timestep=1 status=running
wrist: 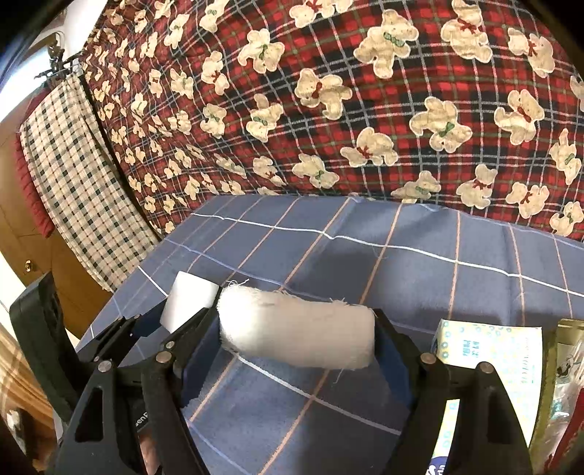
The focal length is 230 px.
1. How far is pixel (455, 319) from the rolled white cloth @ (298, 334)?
Around 6.4 inches, point to point.
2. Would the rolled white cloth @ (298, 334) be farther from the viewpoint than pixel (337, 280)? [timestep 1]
no
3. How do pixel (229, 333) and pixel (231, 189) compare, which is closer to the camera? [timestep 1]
Pixel (229, 333).
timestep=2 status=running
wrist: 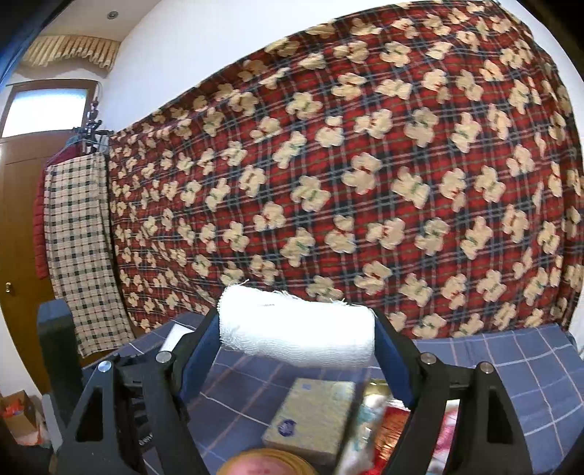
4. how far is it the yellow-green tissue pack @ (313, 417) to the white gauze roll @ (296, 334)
About 8.7 inches, straight-line.
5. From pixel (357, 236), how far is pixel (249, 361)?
~13.7 inches
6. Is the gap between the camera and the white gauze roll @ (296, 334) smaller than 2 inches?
no
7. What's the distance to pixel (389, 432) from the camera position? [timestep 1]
It's 4.6 inches away.
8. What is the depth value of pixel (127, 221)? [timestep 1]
It's about 28.9 inches away.
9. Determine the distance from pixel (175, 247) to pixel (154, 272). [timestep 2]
My estimate is 10.4 inches.
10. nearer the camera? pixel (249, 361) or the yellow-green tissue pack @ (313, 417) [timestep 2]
The yellow-green tissue pack @ (313, 417), it seems.
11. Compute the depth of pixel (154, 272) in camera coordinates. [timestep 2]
About 30.7 inches.
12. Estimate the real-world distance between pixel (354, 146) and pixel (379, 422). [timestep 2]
Roughly 17.6 inches.
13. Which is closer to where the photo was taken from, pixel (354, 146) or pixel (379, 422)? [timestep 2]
Pixel (379, 422) is nearer.
